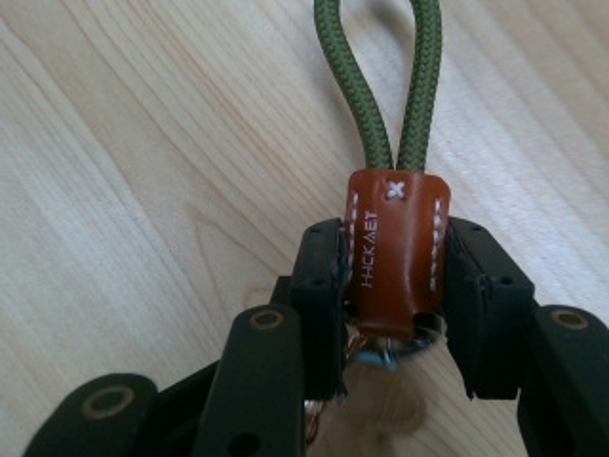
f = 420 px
Input: Estimate how far from the lens the tan leather charm at pixel [398, 200] is.
Output: ~8.8 centimetres
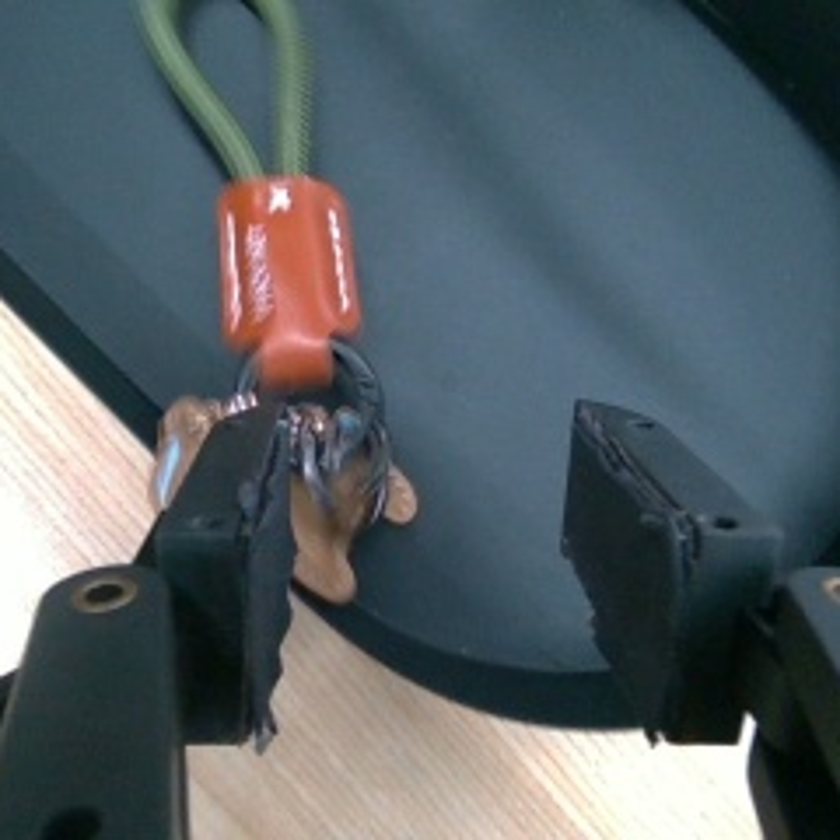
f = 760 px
Input: Estimate how far from the lens the dark tray at pixel [670, 187] is.
Output: ~16.8 centimetres
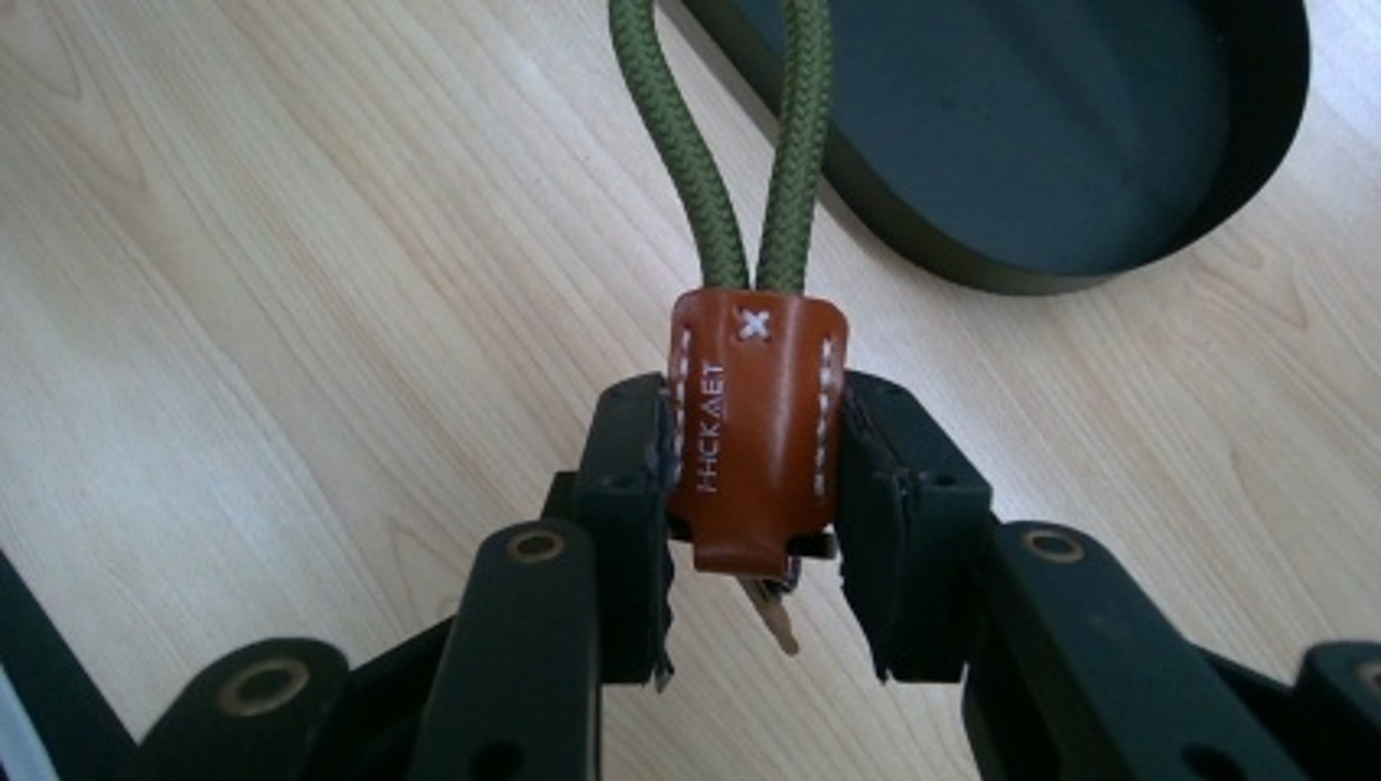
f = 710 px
Input: Estimate how far from the lens the tan leather charm at pixel [754, 379] is.
Output: ~9.2 centimetres
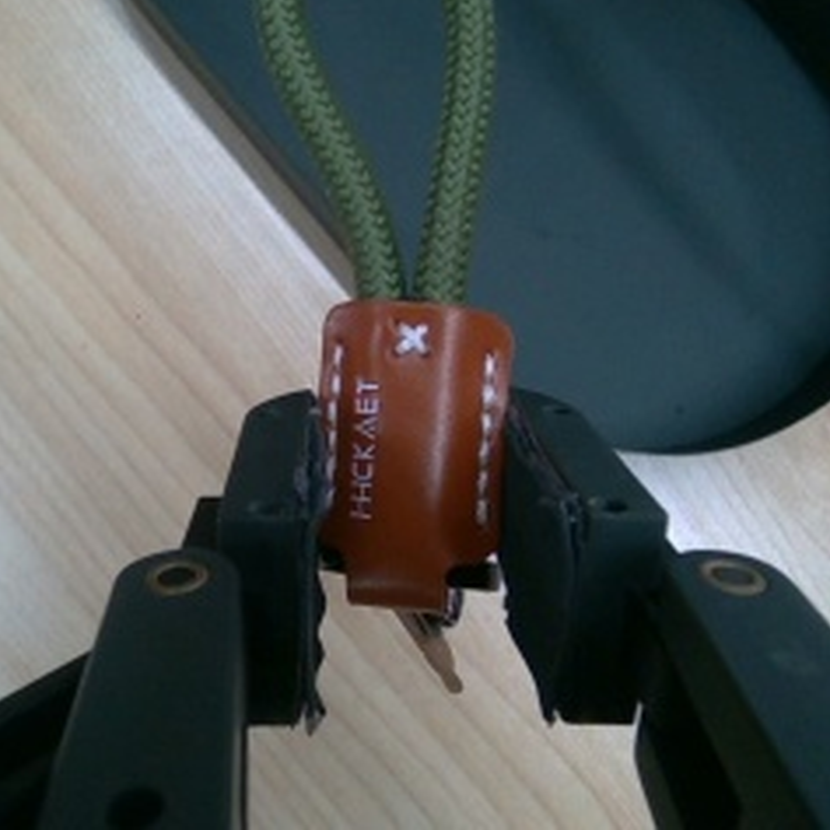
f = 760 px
Input: Estimate how far from the lens the dark tray at pixel [716, 208] is.
Output: ~23.2 centimetres
